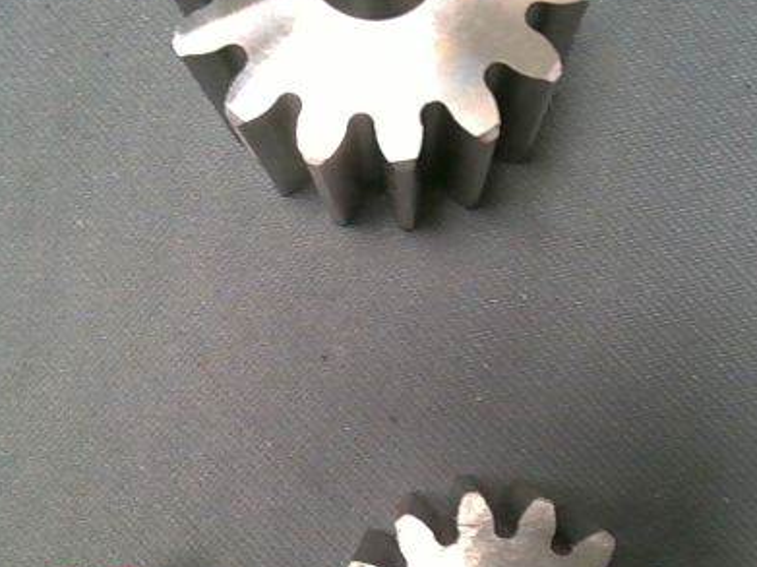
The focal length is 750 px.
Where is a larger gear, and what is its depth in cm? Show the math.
Pixel: (397, 64)
Edges: (204, 84), (552, 84)
Size in pixels = 552 - 204 = 348 px
Real size ≈ 3.9 cm
Depth = focal length · real size / size in pixels = 750 · 3.9 / 348 = 8.4 cm
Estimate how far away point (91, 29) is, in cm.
10.6
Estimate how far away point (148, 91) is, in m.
0.106
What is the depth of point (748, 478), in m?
0.106
